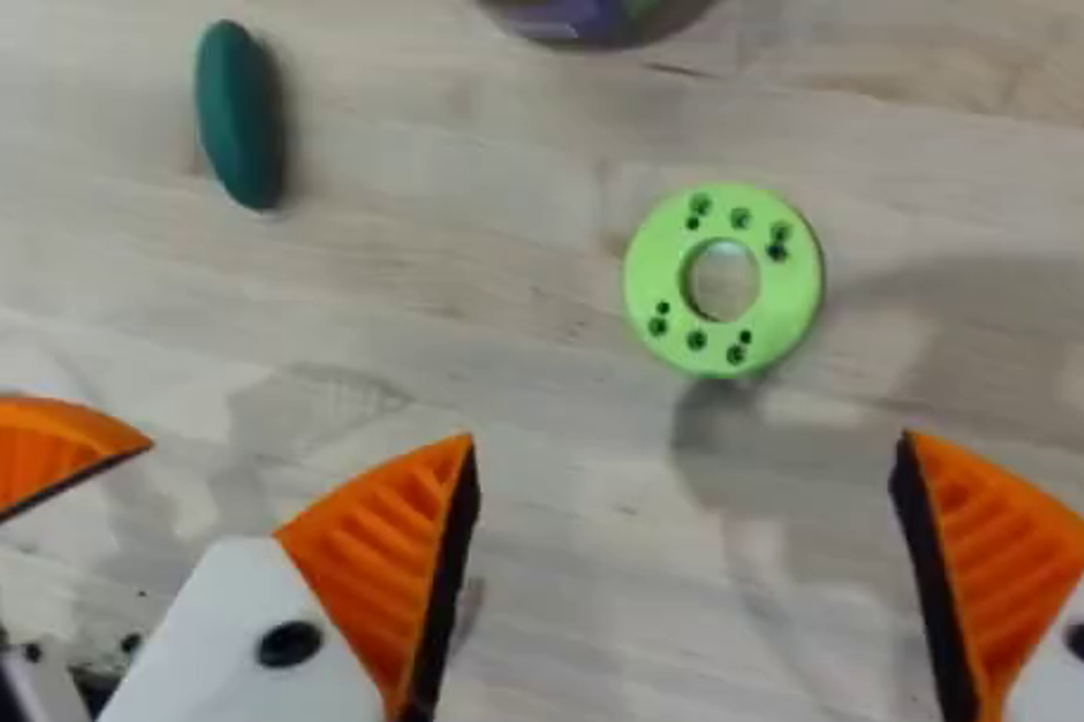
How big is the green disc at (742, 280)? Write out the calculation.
Actual size ≈ 8.8 cm
Edge pixels: (626, 280), (822, 280)
Size in pixels = 822 - 626 = 196 px
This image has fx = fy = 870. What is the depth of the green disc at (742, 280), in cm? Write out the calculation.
Distance from the camera = focal length × actual size / size in pixels = 870 × 8.8 / 196 = 39.1 cm
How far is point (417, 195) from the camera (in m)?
0.434
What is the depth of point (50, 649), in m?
0.333
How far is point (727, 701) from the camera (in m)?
0.426
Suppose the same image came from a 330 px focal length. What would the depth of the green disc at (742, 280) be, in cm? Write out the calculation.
Distance from the camera = focal length × actual size / size in pixels = 330 × 8.8 / 196 = 14.8 cm
